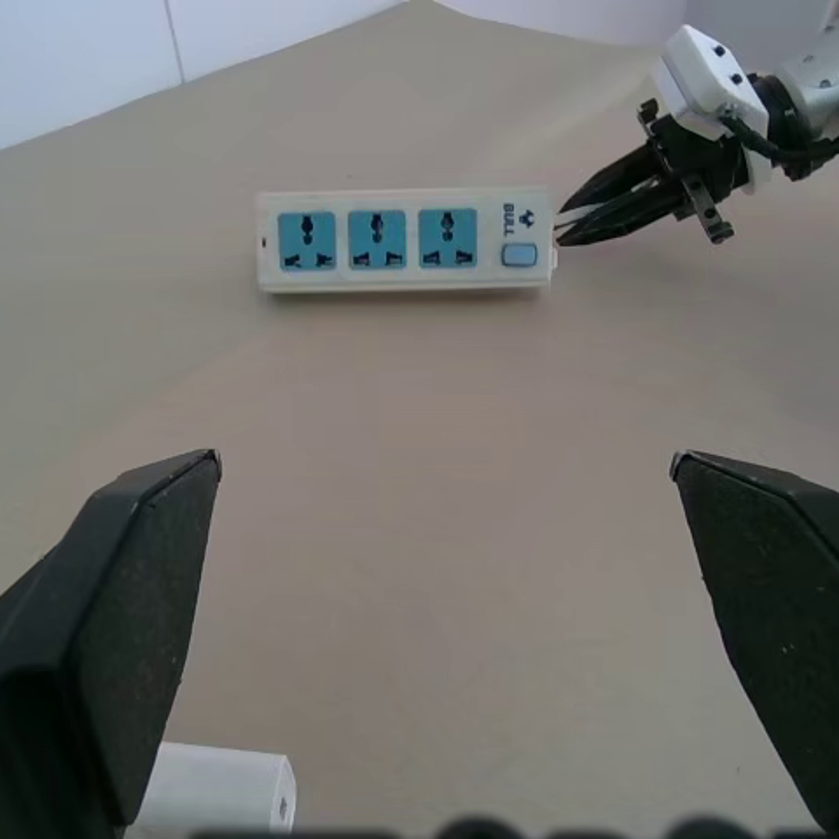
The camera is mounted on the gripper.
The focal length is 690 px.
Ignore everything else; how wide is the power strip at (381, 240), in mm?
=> I'd put it at 53 millimetres.
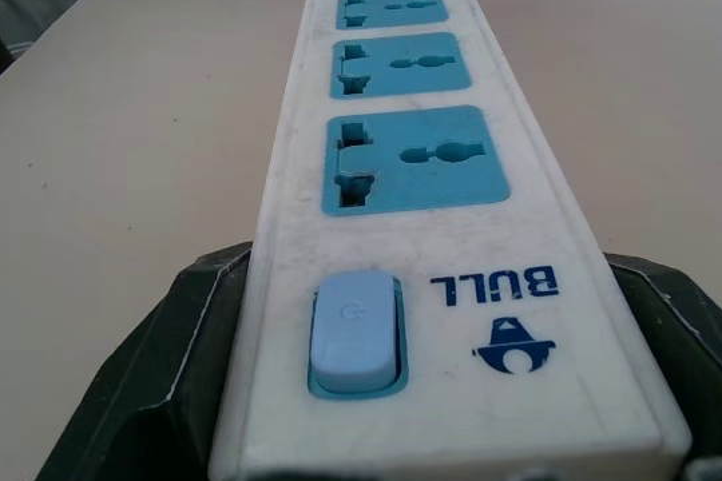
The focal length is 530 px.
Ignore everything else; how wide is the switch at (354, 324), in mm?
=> I'd put it at 11 millimetres.
